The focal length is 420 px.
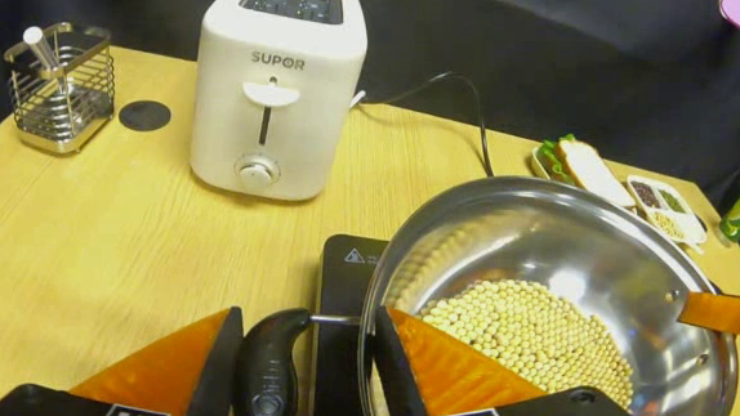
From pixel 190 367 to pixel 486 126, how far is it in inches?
24.73

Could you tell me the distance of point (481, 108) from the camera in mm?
620

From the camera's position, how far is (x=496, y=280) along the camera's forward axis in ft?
0.837

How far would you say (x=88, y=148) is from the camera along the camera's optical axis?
0.292 m

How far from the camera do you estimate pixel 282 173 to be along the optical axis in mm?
305

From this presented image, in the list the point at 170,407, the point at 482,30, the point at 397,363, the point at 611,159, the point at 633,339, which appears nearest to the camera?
the point at 170,407

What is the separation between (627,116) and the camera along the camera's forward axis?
65.0 centimetres

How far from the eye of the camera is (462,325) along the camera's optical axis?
0.221 m

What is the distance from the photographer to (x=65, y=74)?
228mm

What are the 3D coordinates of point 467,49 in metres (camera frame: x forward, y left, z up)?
(0.545, -0.147, 0.254)

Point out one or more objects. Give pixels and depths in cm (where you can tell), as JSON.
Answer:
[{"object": "black induction cooktop", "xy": [347, 267], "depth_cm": 25.8}, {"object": "white toaster", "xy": [275, 84], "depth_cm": 24.6}, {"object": "wire basket", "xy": [59, 85]}, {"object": "steel pot", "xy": [574, 255], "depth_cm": 26.6}]

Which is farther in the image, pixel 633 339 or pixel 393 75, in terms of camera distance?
pixel 393 75

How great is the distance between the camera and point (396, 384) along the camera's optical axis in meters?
0.109

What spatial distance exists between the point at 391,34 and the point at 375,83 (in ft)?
0.282

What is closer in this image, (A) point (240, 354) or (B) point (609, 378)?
(A) point (240, 354)

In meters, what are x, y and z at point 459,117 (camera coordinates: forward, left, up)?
(0.622, -0.143, 0.156)

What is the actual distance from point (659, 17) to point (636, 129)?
0.246 meters

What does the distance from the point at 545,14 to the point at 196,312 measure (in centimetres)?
60.7
